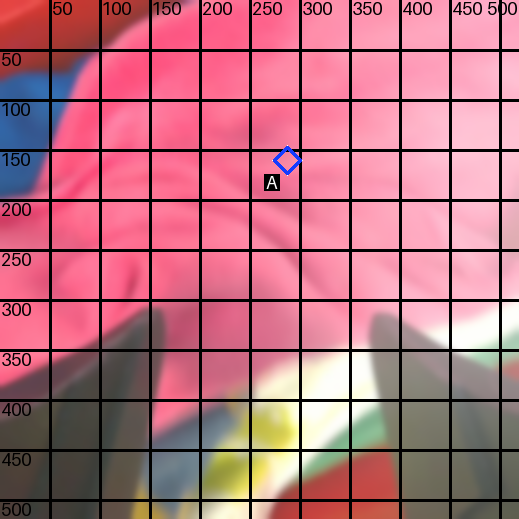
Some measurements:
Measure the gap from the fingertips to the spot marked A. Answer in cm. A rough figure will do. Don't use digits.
nine centimetres
